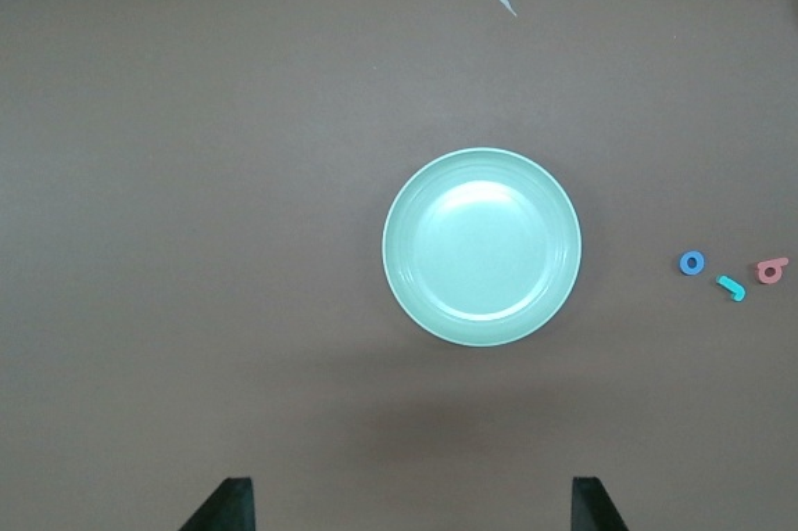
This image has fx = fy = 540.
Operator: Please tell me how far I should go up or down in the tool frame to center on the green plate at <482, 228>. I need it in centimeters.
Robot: The gripper should go 8.7 cm up.
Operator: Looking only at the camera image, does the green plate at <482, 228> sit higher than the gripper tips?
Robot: Yes.
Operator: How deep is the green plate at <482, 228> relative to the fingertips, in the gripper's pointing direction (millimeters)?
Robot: 398 mm from the fingertips.
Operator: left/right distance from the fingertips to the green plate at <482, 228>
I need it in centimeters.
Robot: Approximately 4.4 cm to the right.
